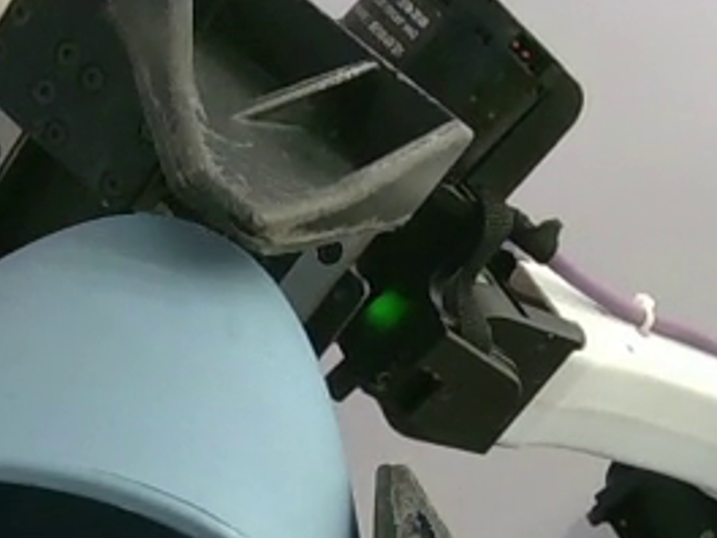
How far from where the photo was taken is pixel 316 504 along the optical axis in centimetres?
11.2

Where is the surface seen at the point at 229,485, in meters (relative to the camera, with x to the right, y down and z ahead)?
(-0.012, 0.021, 0.100)

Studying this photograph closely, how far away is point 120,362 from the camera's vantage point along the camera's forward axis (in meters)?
0.113

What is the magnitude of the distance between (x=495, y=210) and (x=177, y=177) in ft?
0.628

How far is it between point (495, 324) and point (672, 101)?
1.596 ft

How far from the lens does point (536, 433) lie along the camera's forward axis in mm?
399

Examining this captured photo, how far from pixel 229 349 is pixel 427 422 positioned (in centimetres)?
21.7

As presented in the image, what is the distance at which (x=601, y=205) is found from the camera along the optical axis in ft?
2.608

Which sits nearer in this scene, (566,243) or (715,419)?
(715,419)

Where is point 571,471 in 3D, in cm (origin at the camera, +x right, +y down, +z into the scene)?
(18.5, 17.6, 91.3)

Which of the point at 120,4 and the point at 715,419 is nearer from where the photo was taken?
the point at 120,4

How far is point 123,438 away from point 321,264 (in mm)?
130

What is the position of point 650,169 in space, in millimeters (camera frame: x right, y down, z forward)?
(215, -72, 789)

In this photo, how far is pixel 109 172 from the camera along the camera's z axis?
23.0 cm

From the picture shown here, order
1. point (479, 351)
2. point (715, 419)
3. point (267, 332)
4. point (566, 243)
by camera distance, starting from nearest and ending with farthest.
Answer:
point (267, 332) → point (479, 351) → point (715, 419) → point (566, 243)

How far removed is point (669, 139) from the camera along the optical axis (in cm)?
78.1

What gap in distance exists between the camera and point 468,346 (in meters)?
0.325

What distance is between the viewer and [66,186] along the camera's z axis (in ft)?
0.833

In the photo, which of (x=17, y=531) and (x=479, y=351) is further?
(x=479, y=351)

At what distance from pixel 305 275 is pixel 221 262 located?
66 millimetres

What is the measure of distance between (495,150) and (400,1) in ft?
0.180

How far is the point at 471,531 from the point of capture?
3.039 ft

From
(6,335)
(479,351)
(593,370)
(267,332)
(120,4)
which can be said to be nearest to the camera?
(6,335)
